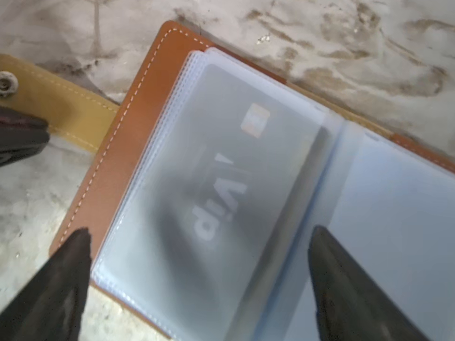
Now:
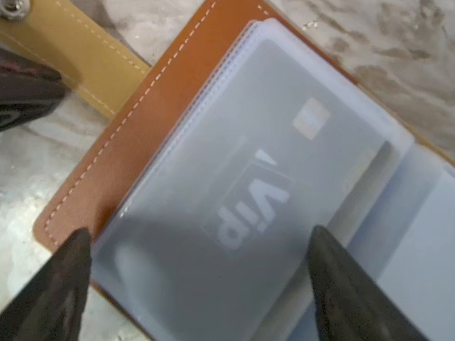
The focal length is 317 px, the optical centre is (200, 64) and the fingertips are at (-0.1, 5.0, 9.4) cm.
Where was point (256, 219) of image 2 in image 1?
[223, 211]
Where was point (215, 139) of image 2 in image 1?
[180, 152]
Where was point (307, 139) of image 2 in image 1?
[254, 138]
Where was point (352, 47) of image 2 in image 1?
[301, 54]
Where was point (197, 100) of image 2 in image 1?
[158, 124]
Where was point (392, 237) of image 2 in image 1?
[333, 199]
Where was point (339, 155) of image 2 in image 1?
[288, 143]
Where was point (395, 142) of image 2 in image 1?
[329, 126]
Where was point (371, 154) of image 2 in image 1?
[311, 139]
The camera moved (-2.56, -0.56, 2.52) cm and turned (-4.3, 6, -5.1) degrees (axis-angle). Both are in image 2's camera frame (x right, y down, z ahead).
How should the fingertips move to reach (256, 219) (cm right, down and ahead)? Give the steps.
Match in image 1: (223, 211)
Lens distortion: small
Without the rotation = (223, 211) rotated by (4.3, -6, 5.1) degrees = (178, 183)
Disparity in x = 178 − 256 = -78 px
Pixels from centre = 178 − 200 = -22 px
Depth = (focal length × move right − pixels from centre × move ahead) ÷ disparity = (317 × (-2.56) − (-22) × 2.52) ÷ (-78) = (-811.52 − (-55.44)) ÷ (-78) = -756.08 ÷ (-78) = 9.7 cm
Right of the camera ≈ 1.7 cm
Down from the camera ≈ 4.5 cm
From the fingertips = (right, down, depth) − fingertips = (1.7, 4.5, 9.7) − (-0.1, 5.0, 9.4) = (1.8, -0.5, 0.3) cm
Is that point where the fingertips would close? yes
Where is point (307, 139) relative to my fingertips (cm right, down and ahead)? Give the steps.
Match in image 1: (254, 138)
Lens distortion: small
Without the rotation = (254, 138) rotated by (4.3, -6, 5.1) degrees = (214, 116)
Disparity in x = 214 − 307 = -93 px
Pixels from centre = 214 − 200 = 14 px
Depth = (focal length × move right − pixels from centre × move ahead) ÷ disparity = (317 × (-2.56) − 14 × 2.52) ÷ (-93) = (-811.52 − 35.28) ÷ (-93) = -846.8 ÷ (-93) = 9.1 cm
Right of the camera ≈ 3.1 cm
Down from the camera ≈ 2.0 cm
From the fingertips = (right, down, depth) − fingertips = (3.1, 2.0, 9.1) − (-0.1, 5.0, 9.4) = (3.2, -3.0, -0.3) cm
Is that point where the fingertips would close? no
